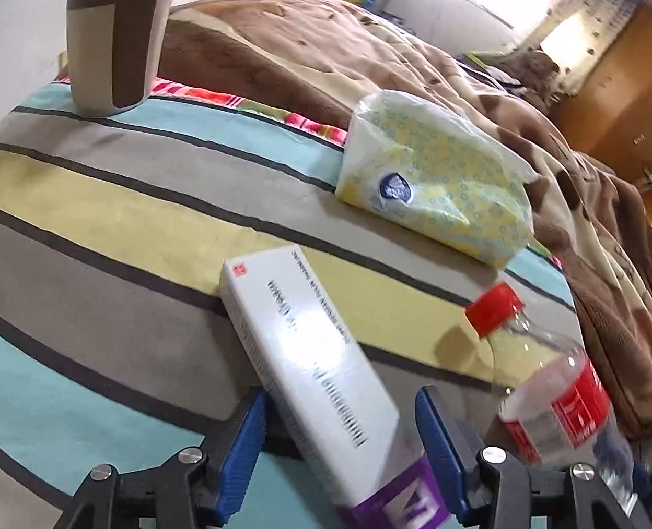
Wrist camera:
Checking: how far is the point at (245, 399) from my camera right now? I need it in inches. It's about 4.1 inches away.
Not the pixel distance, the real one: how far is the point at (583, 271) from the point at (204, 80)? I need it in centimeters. My estimate is 64.8 centimeters.
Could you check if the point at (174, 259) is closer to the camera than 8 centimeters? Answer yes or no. no
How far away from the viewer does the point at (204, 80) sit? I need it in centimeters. I'd estimate 30.6 centimeters.
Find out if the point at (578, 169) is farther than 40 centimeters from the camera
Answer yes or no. yes
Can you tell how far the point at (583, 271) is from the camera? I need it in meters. Roughly 0.440 meters.
